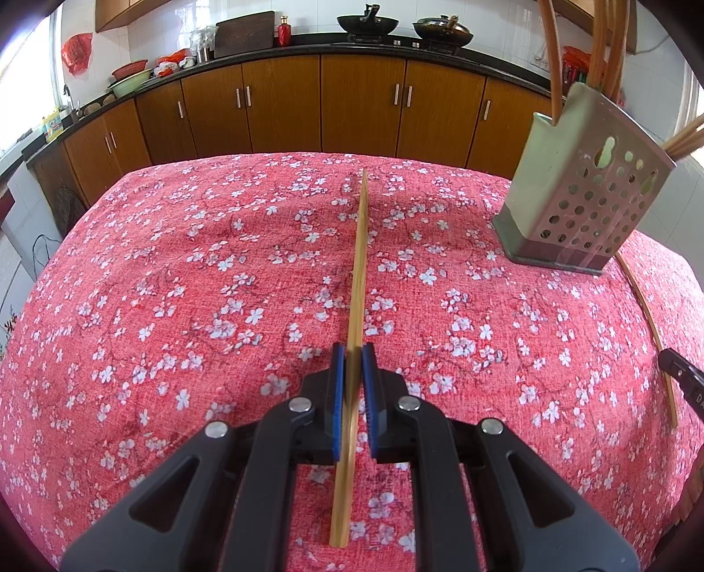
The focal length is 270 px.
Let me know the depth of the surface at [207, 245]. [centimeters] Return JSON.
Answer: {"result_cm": 17.4}
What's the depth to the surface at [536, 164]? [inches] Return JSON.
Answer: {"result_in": 5.5}
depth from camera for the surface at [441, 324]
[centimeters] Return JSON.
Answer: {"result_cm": 14.2}
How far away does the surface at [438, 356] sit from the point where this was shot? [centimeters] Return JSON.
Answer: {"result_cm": 13.0}
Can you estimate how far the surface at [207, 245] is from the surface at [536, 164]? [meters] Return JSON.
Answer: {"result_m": 0.239}
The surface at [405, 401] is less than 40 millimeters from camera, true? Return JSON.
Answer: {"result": false}
